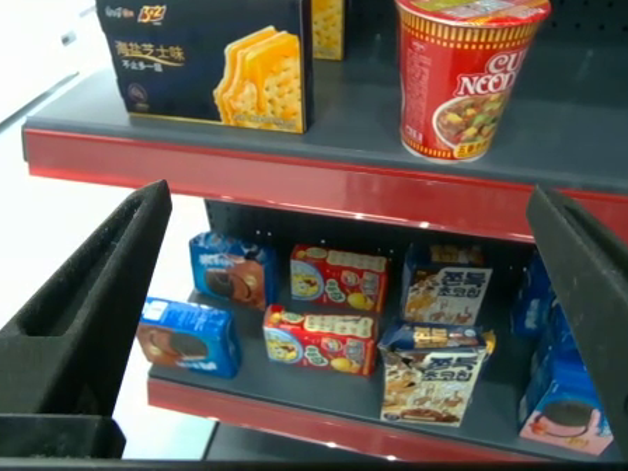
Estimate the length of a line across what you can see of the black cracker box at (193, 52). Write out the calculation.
True size ≈ 14.1 cm
Endpoints: (109, 47), (310, 59)
Apparent size = √((310 − 109)² + (59 − 47)²) = 201 px
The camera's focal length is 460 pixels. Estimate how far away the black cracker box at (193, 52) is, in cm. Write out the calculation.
Depth = focal length × true size ÷ apparent size = 460 × 14.1 ÷ 201 = 32.3 cm
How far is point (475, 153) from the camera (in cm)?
29.3
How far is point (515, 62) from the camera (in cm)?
26.2
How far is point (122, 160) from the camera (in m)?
0.317
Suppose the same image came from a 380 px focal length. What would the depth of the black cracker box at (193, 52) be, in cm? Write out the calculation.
Depth = focal length × true size ÷ apparent size = 380 × 14.1 ÷ 201 = 26.7 cm
